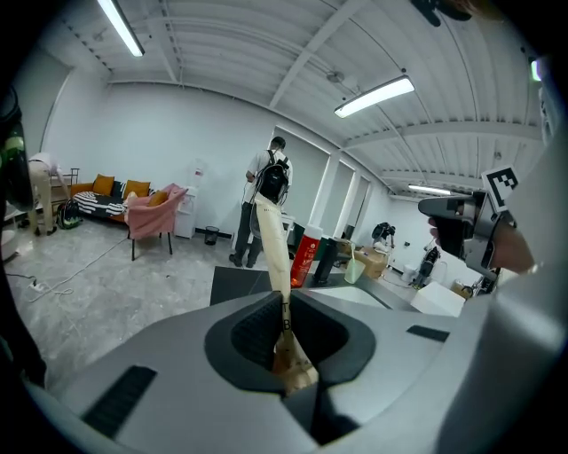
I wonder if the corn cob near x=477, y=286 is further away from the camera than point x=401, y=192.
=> I can't spot any corn cob.
Give the pixel coordinates of the red bottle.
=> x=305, y=260
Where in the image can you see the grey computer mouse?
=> I don't see the grey computer mouse anywhere in the frame.
Report the depth value at the table near x=233, y=285. Answer in a sentence.
=> The photo places the table near x=233, y=285 at a depth of 0.35 meters.
